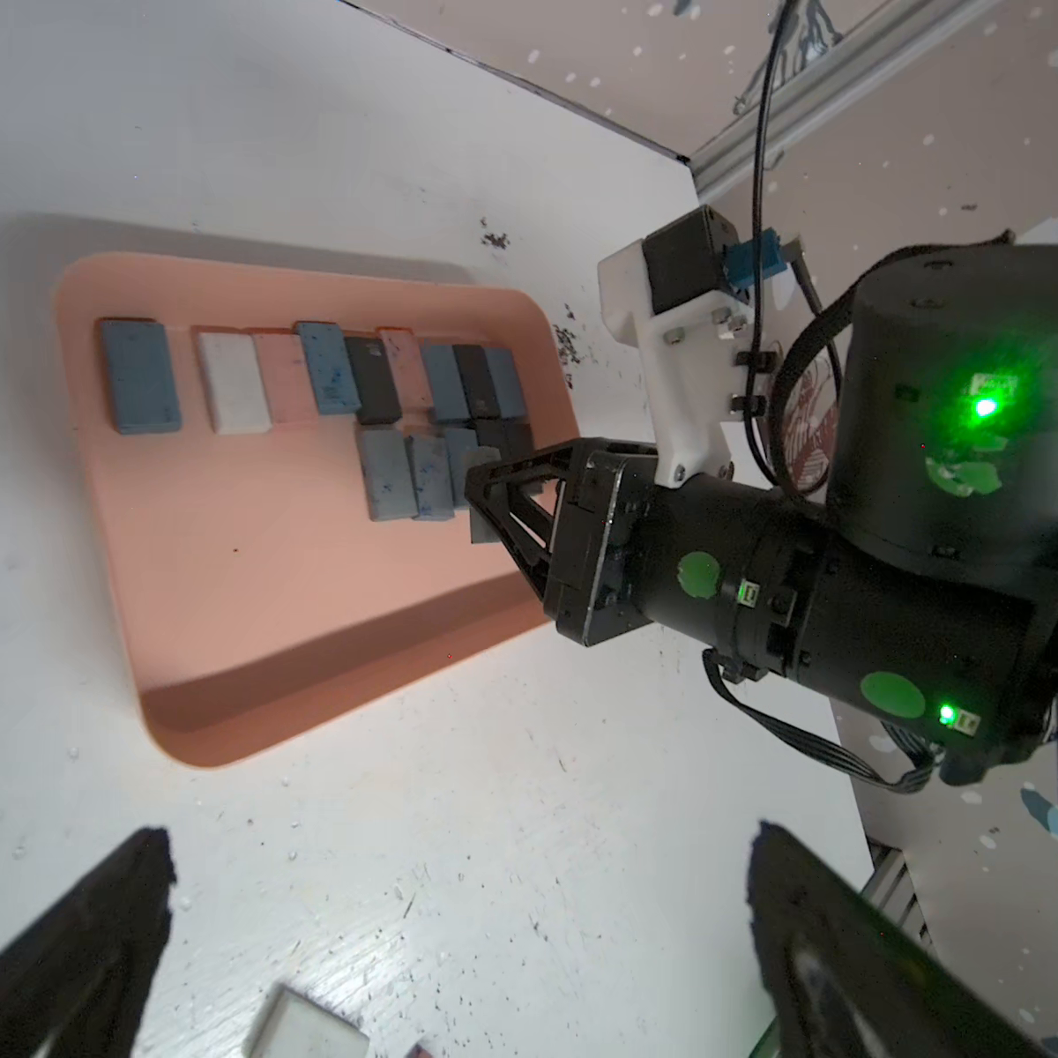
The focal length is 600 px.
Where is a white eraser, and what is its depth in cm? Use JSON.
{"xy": [239, 406], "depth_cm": 27.5}
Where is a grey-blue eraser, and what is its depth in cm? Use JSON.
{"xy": [133, 339], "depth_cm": 25.3}
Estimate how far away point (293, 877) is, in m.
0.258
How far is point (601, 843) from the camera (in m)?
0.371
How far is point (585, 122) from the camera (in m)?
0.540
